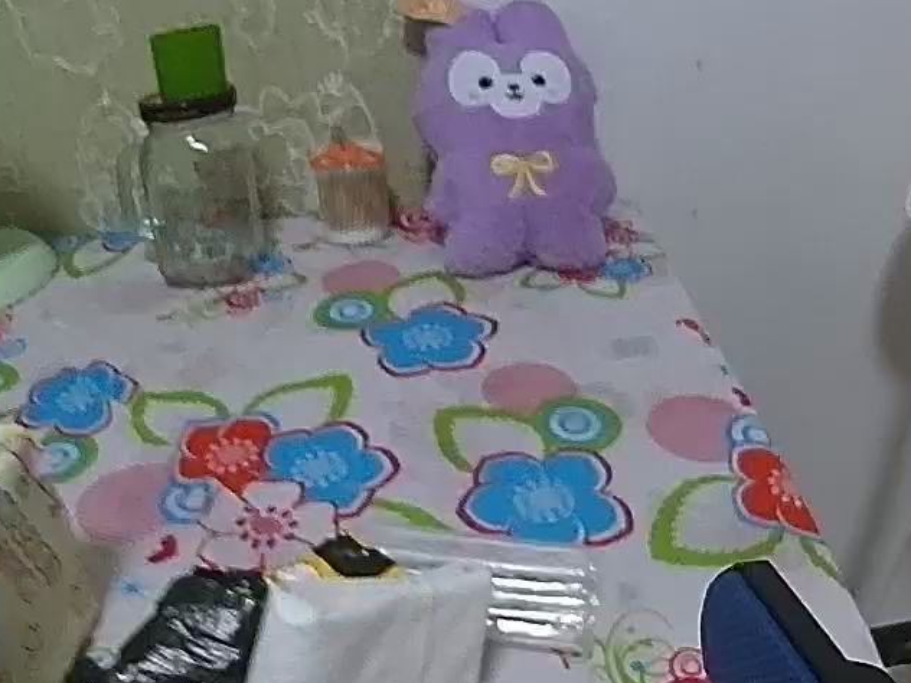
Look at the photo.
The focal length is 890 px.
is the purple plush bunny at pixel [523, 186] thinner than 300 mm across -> Yes.
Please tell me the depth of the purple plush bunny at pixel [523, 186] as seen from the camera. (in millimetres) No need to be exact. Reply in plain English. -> Depth: 607 mm.
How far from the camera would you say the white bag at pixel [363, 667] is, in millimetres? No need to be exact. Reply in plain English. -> About 240 mm from the camera.
